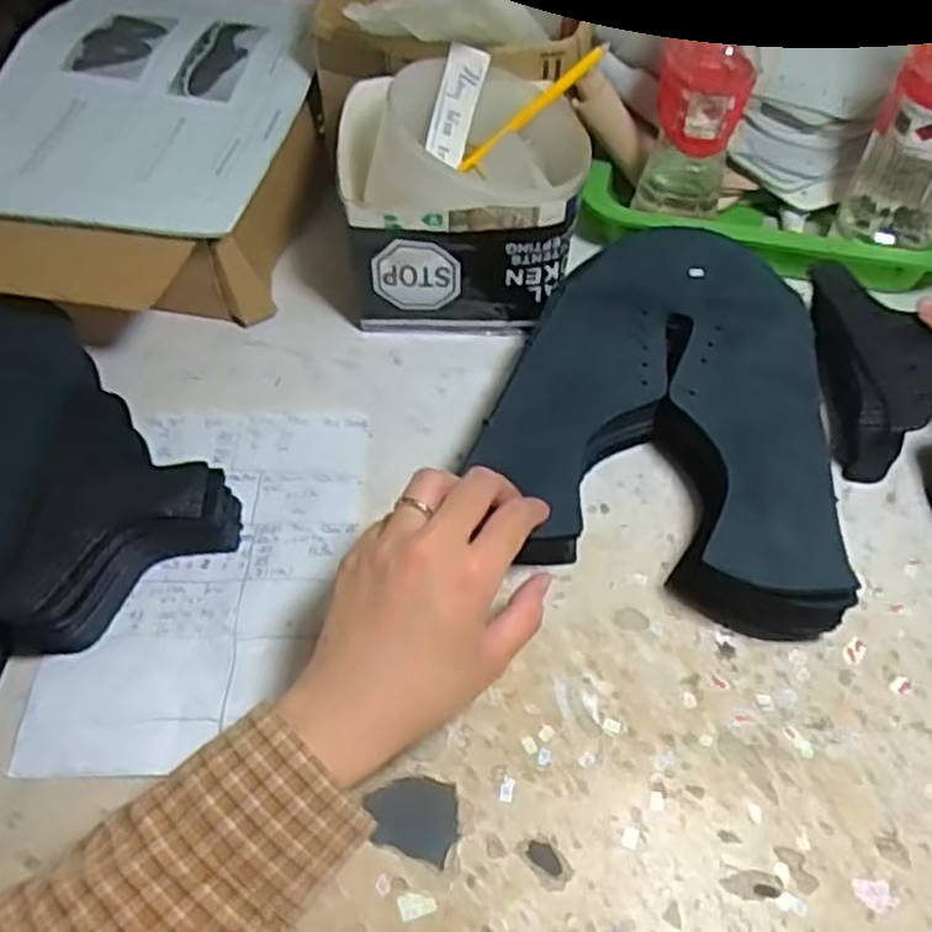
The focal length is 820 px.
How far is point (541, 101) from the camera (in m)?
0.521
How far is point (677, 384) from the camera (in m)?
0.444
